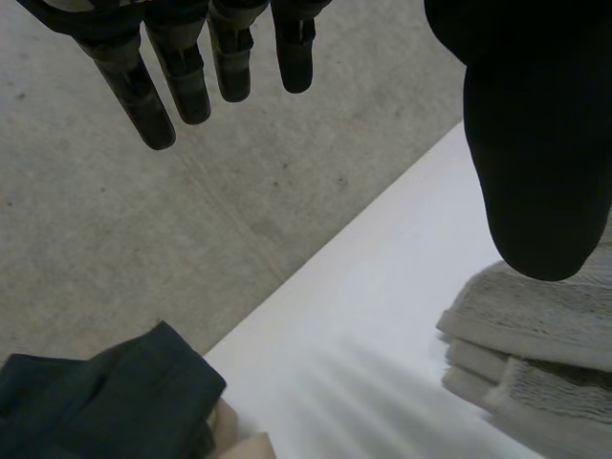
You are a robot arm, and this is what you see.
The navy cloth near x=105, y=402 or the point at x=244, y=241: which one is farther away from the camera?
the point at x=244, y=241

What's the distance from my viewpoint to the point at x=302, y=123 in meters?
0.716 m

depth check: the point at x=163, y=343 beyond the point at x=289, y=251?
no

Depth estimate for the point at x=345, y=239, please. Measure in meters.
0.681 m

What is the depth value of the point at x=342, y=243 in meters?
0.673 m

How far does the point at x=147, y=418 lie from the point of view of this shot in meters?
0.244 m

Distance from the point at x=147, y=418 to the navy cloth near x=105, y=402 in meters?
0.033 m

